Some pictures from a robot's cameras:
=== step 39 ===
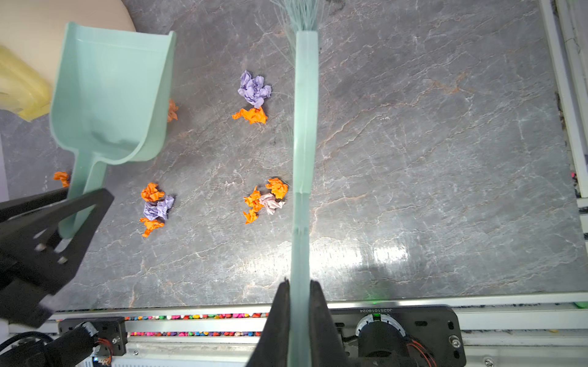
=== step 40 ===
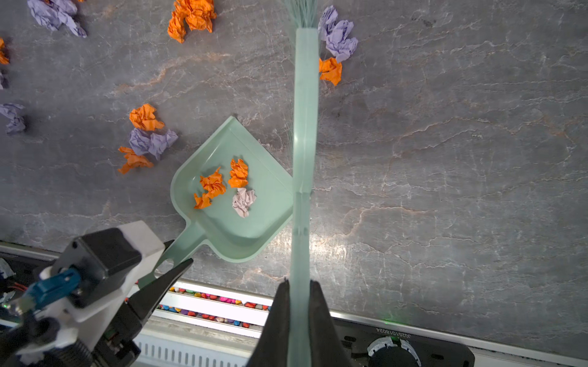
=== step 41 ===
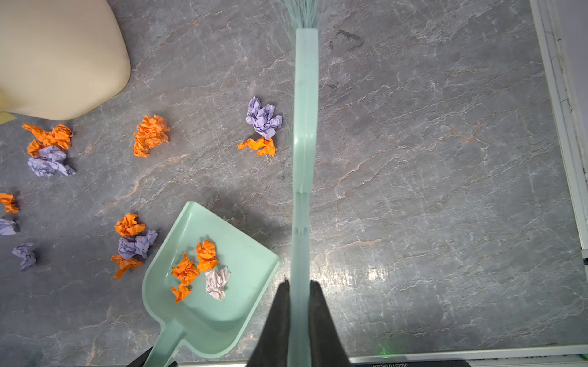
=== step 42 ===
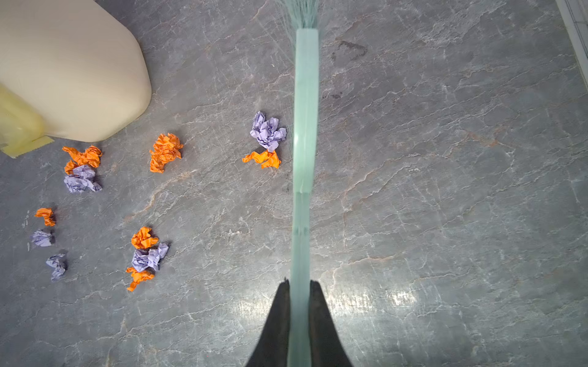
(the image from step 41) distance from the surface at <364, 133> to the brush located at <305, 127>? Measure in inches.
Around 8.8 in.
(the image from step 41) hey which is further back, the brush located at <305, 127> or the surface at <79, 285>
The surface at <79, 285>.
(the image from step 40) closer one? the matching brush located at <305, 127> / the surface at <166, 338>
The matching brush located at <305, 127>.
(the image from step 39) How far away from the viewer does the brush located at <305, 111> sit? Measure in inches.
Around 3.4 in.
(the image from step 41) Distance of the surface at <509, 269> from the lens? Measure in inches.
Around 10.2 in.
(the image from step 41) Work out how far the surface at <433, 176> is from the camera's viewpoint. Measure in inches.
Around 10.8 in.
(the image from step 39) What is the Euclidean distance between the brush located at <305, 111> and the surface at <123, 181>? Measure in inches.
Around 19.5 in.
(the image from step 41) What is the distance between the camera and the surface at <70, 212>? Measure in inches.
Around 14.2 in.
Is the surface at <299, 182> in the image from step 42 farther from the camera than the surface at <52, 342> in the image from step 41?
Nope.
